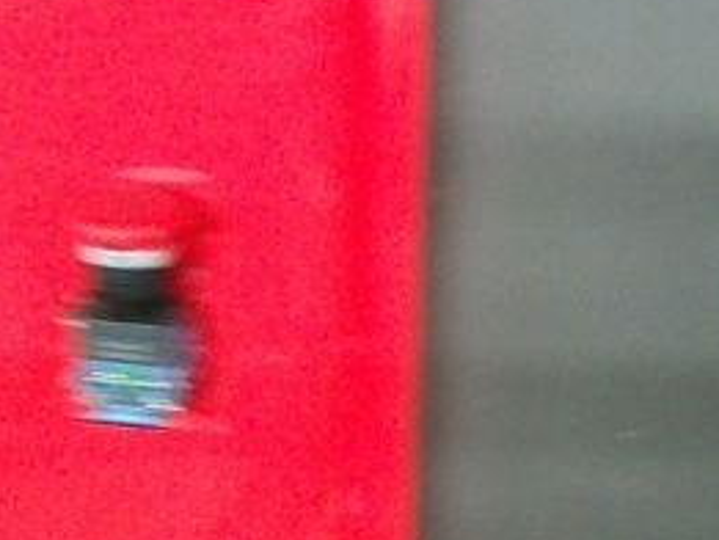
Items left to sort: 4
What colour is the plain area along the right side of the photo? Grey
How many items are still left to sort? There are 4 items left to sort.
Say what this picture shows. It is a blurry view of a small, multicoloured object on a bright red surface beside a grey area.
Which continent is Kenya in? Kenya is in Africa.
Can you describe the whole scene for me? The photo is blurry and mostly filled by a bright red surface on the left, with a plain grey area on the right. On the red part there is a small object with a red top, a pale band, a dark middle and a bluish lower part.
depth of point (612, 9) ~344 mm
